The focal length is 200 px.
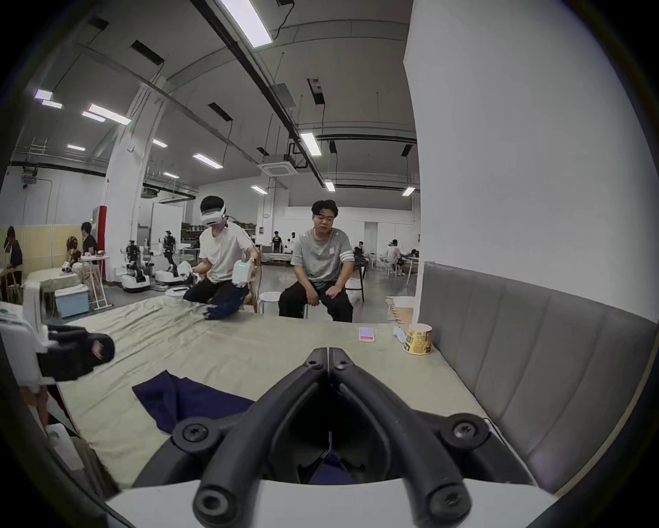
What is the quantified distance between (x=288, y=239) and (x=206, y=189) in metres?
5.373

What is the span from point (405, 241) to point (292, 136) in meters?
5.773

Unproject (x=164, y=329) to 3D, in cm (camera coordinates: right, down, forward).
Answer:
(-83.1, 32.5, 71.4)

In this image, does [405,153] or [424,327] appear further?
[405,153]

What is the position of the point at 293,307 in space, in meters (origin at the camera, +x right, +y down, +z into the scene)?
(-0.263, 0.309, 1.375)

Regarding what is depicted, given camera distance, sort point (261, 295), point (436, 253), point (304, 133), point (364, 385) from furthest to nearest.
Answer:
point (304, 133) → point (261, 295) → point (436, 253) → point (364, 385)

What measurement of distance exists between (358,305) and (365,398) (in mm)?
3228

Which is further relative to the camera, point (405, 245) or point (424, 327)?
point (405, 245)

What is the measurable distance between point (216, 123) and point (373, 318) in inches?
297.35

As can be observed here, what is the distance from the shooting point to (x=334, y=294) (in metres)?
1.377

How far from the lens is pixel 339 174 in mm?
8283

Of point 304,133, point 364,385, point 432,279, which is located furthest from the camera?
point 304,133

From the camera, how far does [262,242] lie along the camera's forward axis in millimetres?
8407

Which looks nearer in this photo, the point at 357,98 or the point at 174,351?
the point at 174,351

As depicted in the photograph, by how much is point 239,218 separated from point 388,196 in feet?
22.439

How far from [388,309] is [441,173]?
237.6 centimetres

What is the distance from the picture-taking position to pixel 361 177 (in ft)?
26.604

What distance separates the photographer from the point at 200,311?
1.041 m

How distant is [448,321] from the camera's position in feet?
2.233

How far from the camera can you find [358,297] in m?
3.294

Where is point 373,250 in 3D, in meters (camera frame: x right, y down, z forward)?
(1.794, -0.589, 7.770)

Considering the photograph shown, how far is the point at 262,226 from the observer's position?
329.51 inches

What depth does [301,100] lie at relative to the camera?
14.369 ft
